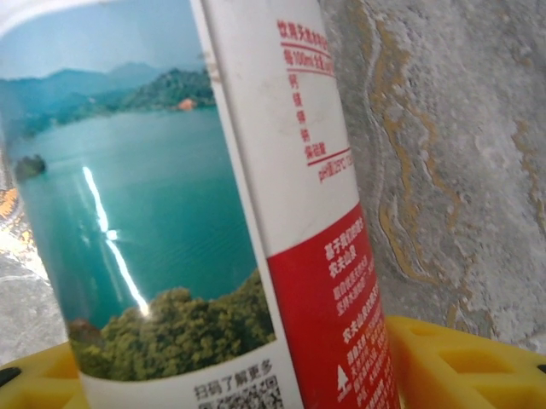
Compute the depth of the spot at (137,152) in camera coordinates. ~47 mm
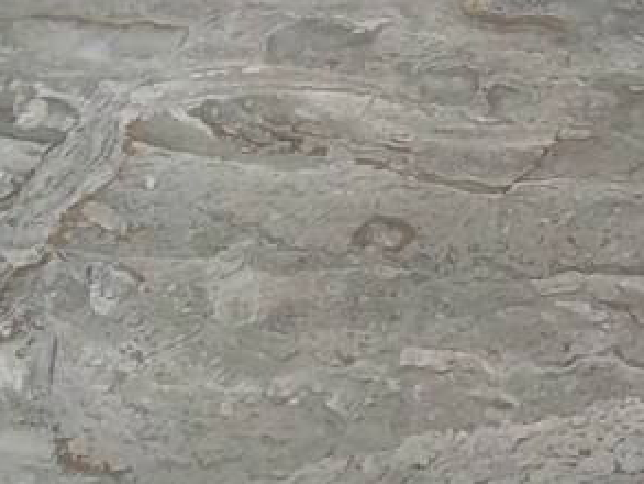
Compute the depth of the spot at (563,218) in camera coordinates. ~200 mm
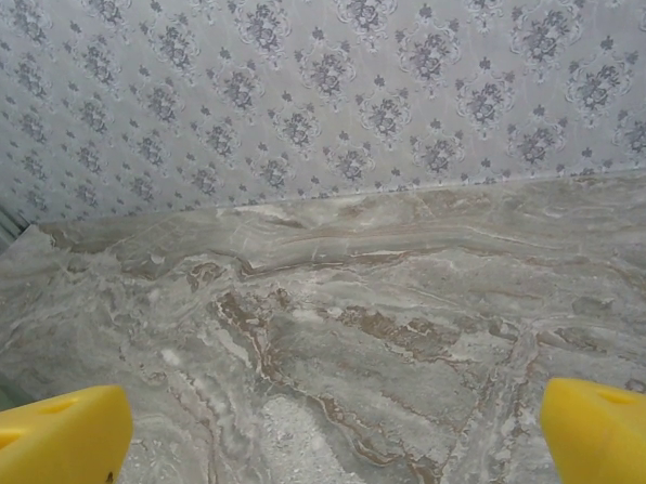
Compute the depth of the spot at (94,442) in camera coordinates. ~83 mm
